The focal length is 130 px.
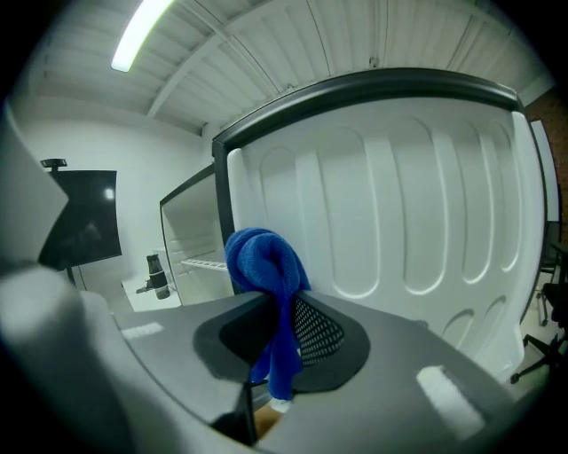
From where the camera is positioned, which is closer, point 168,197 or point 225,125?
point 168,197

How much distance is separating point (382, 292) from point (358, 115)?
15.0cm

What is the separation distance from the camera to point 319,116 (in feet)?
0.321

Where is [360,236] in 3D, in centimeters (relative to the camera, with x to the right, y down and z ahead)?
(5.9, 1.0, 9.8)

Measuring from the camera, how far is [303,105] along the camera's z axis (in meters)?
0.093

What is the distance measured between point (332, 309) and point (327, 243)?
53mm

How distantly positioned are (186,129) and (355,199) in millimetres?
2698

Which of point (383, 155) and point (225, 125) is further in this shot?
point (225, 125)

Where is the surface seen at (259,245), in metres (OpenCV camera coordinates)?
(-0.020, 0.016, 0.099)

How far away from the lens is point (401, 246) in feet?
0.278

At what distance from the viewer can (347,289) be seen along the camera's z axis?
0.347 ft

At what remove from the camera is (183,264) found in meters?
0.401

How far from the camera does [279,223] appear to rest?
12.8cm

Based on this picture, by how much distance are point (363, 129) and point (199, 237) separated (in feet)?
1.902

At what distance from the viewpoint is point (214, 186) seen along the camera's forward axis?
27.4 cm

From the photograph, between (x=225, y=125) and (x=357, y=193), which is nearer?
(x=357, y=193)

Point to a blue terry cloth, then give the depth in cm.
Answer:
(263,257), 9.7 cm

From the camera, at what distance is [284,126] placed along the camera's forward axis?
11.2 cm
